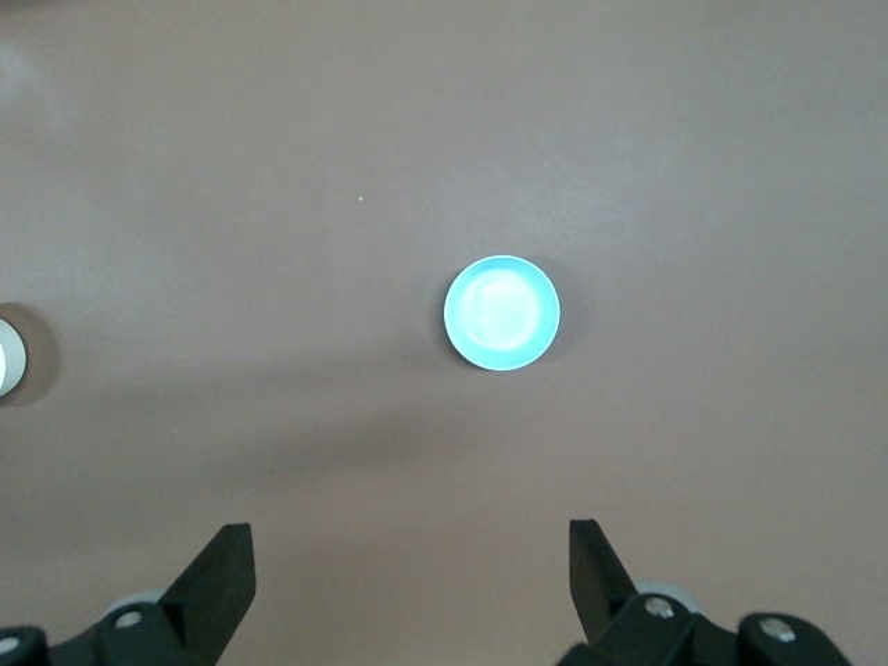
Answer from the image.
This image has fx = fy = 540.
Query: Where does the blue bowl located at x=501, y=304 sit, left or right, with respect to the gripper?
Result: Right.
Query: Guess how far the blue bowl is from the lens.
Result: 58.4 cm.
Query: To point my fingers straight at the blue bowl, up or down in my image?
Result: Up.
